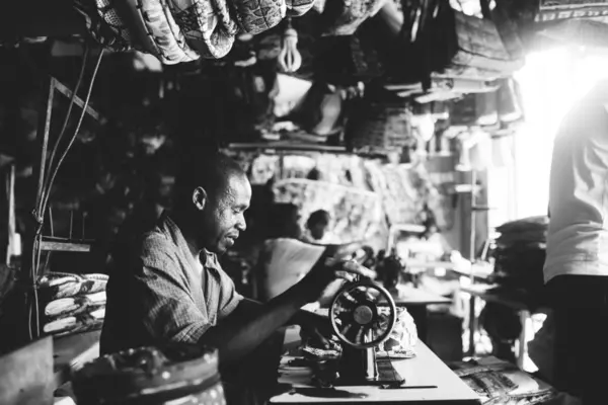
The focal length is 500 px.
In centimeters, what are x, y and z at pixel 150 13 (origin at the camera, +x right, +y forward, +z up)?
(-51, 169, 63)

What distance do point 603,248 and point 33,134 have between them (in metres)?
4.82

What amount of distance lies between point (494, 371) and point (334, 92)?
4.01 m

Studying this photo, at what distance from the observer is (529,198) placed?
797cm

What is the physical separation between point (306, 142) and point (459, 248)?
5.60 meters

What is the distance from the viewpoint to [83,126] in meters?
4.77

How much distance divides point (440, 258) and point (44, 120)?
316 inches

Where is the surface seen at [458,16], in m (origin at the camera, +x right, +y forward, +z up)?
(1.20, 3.91, 1.44)

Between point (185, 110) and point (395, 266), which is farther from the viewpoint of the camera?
point (185, 110)

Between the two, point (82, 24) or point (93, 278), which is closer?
point (82, 24)

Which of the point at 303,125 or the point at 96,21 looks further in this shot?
the point at 303,125

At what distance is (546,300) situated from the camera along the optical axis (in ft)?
10.7

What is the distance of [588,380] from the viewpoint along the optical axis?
2611 millimetres

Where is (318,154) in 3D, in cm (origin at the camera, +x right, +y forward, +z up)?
(21, 732, 70)

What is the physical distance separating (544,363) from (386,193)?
18.3 feet

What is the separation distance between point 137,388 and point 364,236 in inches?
250

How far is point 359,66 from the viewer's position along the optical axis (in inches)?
171

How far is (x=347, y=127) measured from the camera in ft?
22.1

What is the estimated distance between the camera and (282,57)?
4086 mm

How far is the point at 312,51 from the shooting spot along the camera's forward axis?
183 inches

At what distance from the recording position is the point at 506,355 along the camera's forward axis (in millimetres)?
4887

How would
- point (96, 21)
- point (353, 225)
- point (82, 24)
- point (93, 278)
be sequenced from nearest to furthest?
point (96, 21)
point (82, 24)
point (93, 278)
point (353, 225)

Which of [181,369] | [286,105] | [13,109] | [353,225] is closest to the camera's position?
[181,369]
